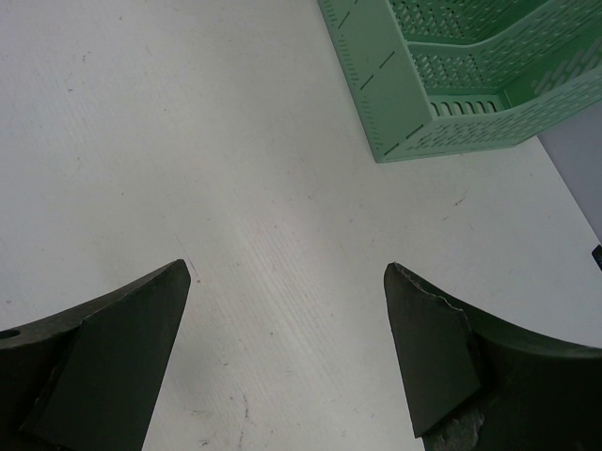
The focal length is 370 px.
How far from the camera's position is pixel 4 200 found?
252 mm

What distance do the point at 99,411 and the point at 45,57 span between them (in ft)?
1.037

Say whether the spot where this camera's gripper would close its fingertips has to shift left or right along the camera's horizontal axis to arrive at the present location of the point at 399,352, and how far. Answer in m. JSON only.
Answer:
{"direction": "right", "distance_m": 0.041}

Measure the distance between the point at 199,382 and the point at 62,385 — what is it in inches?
8.38

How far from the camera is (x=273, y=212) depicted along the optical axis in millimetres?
333

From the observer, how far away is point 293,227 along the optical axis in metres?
0.337

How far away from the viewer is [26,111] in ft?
0.899

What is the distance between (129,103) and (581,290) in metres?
0.578

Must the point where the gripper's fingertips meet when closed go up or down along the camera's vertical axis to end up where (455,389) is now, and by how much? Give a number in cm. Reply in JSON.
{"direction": "down", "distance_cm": 2.0}

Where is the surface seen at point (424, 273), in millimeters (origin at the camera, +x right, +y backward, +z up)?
(129, -384, -45)

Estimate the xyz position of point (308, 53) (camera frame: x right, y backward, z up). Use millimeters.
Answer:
(9, -411, 200)

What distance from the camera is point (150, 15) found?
0.342 m

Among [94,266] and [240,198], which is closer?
[94,266]

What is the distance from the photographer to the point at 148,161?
0.301 metres

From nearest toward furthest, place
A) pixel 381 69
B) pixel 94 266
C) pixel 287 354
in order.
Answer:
1. pixel 94 266
2. pixel 287 354
3. pixel 381 69

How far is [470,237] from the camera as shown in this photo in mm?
428

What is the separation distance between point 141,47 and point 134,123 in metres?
0.079

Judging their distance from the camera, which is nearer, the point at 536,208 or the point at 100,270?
the point at 100,270

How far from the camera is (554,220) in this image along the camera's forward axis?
50.7 cm

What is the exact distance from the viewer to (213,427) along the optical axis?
0.862 ft

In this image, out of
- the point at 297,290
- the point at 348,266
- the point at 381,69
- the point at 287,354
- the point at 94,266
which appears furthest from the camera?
the point at 381,69

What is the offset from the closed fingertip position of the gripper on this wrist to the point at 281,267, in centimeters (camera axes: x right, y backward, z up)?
(-1.1, -17.1, -1.5)

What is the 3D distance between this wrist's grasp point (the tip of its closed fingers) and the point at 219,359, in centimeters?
16.2

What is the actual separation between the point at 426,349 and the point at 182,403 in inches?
8.49

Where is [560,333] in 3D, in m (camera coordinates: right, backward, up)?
(0.314, -0.442, -0.124)

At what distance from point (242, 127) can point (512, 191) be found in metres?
0.367

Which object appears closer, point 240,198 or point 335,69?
point 240,198
